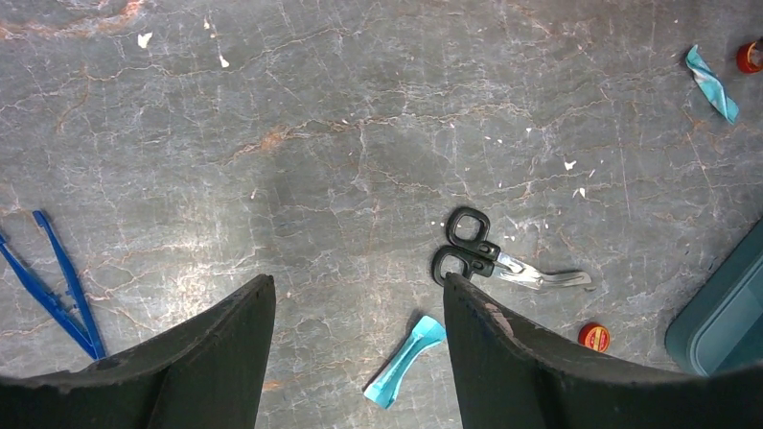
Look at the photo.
Q1. Along the tool's pointing axis, how far past the tip is the teal compartment tray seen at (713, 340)? Round it.
A1. 3in.

Q2. what's the side-to-side gap from the fingers to the teal compartment tray
Round it.
A2. 13in to the right.

